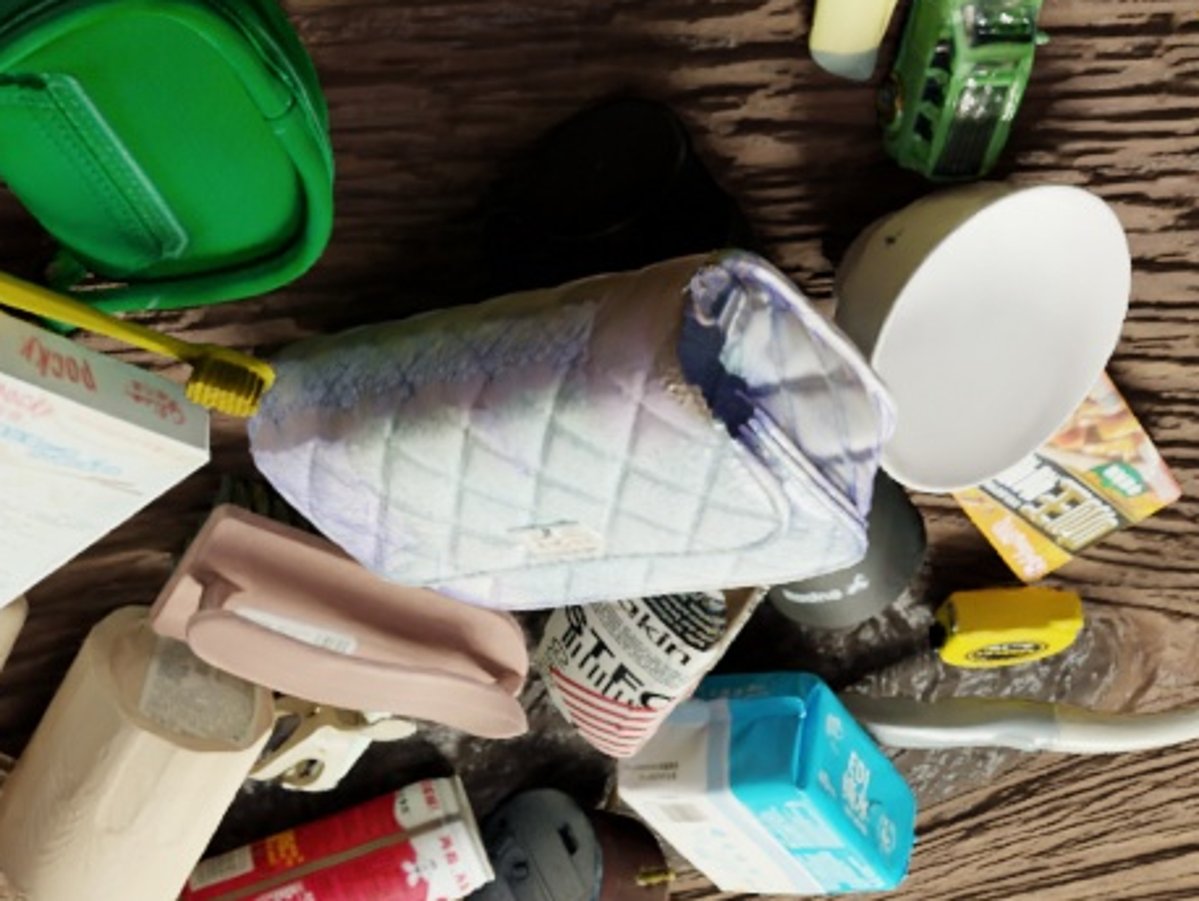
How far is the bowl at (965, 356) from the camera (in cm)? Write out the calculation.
Edge pixels: (983, 182), (983, 483)
True size across the line of sight ≈ 10.8 cm
Apparent size = 483 − 182 = 301 px
Focal length ≈ 2400 px
Depth = focal length × true size ÷ apparent size = 2400 × 10.8 ÷ 301 = 86.1 cm
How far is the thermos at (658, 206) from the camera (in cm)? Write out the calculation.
Edge pixels: (561, 119), (884, 605)
True size across the line of sight ≈ 21.3 cm
Apparent size = √((884 − 561)² + (605 − 119)²) = 584 px
Depth = focal length × true size ÷ apparent size = 2400 × 21.3 ÷ 584 = 87.5 cm
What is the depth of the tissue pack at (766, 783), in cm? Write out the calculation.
Edge pixels: (616, 789), (912, 789)
True size across the line of sight ≈ 12.9 cm
Apparent size = 912 − 616 = 296 px
Depth = focal length × true size ÷ apparent size = 2400 × 12.9 ÷ 296 = 104.6 cm
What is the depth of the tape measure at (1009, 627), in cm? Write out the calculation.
Edge pixels: (939, 629), (1083, 621)
True size across the line of sight ≈ 6.3 cm
Apparent size = √((1083 − 939)² + (629 − 621)²) = 144 px
Depth = focal length × true size ÷ apparent size = 2400 × 6.3 ÷ 144 = 105.0 cm
